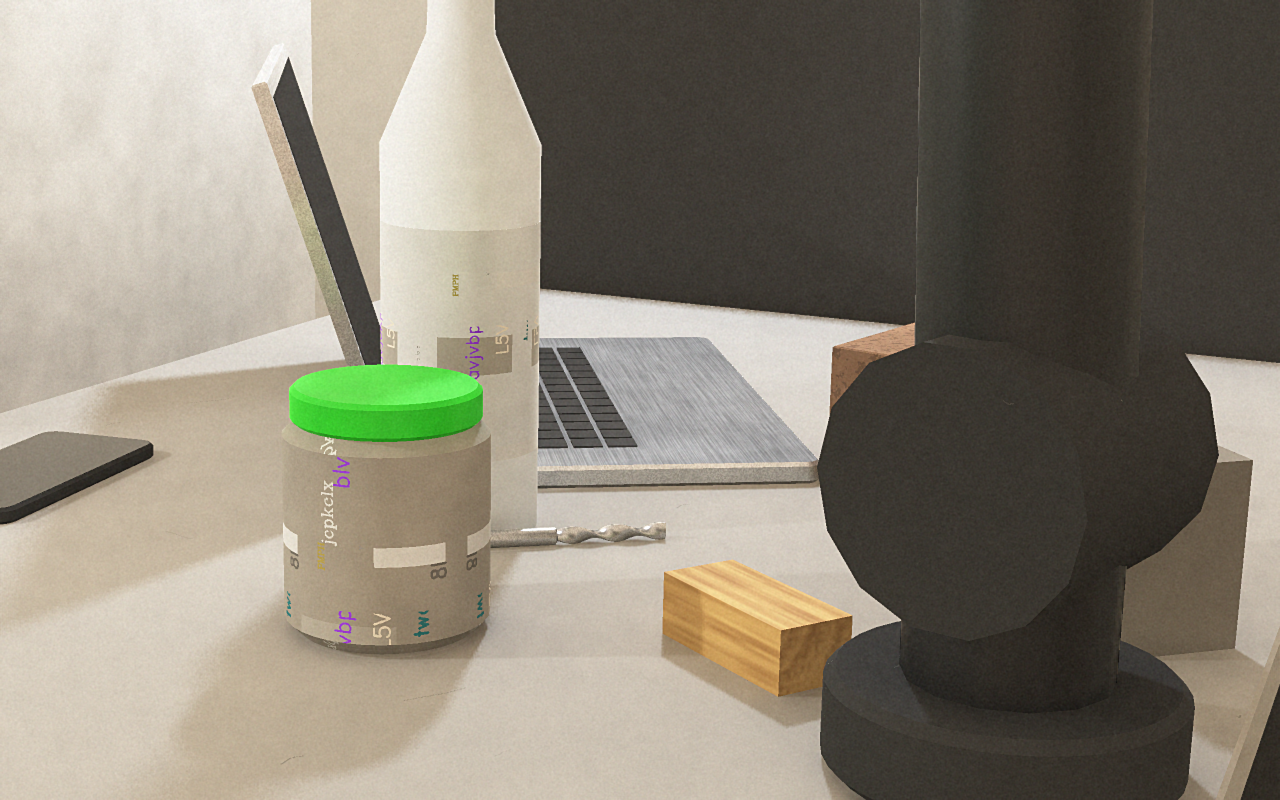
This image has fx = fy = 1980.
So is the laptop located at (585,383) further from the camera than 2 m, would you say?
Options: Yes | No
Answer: No
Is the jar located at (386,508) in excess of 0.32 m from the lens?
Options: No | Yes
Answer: Yes
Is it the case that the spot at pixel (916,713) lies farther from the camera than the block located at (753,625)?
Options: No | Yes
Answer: No
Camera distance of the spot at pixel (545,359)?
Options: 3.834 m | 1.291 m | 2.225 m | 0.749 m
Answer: 1.291 m
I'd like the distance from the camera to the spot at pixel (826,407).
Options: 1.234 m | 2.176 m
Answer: 1.234 m
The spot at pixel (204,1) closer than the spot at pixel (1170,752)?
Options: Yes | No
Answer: No
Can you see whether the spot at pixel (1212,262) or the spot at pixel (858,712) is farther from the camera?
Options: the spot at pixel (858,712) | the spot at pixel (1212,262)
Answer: the spot at pixel (1212,262)
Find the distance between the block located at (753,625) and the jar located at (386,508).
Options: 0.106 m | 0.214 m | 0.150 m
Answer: 0.150 m
